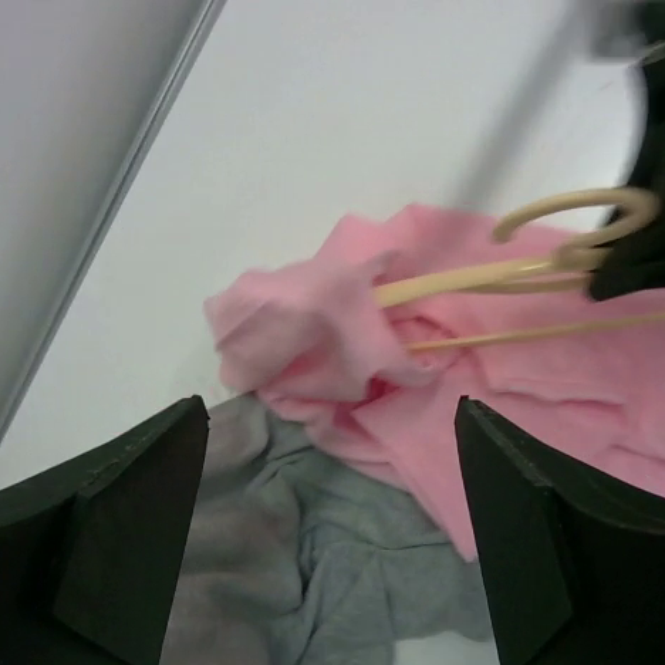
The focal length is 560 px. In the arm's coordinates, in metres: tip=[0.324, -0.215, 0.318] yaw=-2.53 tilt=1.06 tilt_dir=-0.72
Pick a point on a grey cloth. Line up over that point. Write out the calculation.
Grey cloth: pixel (316, 564)
Where the gripper would land: (501, 417)
Error right in the image: about -0.151 m
Error up in the image: about -0.119 m
Image right, in the arm's axes = (cos(yaw), sin(yaw)) = (cos(-2.53), sin(-2.53)) = (-0.819, -0.574)
Image up, in the arm's axes = (-sin(yaw), cos(yaw)) = (0.574, -0.819)
Move = error right * image right + error up * image up = -0.151 * (-0.819, -0.574) + (-0.119) * (0.574, -0.819) = (0.055, 0.184) m
Target = tip + move = (0.324, -0.215) + (0.055, 0.184) = (0.379, -0.031) m
Length of the move = sqrt(0.055^2 + 0.184^2) = 0.192 m
Lined up before moving (within 0.02 m)? 0.192 >= 0.02, so no
